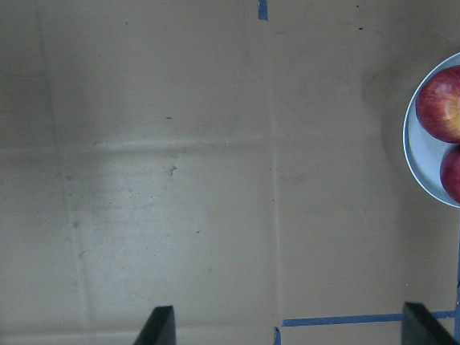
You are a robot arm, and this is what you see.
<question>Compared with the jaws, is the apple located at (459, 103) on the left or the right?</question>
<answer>right</answer>
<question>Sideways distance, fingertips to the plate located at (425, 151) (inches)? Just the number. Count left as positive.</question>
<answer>-7.1</answer>
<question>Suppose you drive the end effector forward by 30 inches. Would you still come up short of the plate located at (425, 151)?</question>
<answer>no</answer>
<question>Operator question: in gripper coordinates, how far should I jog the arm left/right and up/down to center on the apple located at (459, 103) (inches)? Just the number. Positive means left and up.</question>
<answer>[-7.1, 4.4]</answer>
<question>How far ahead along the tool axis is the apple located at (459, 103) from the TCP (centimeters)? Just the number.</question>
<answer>21.5</answer>
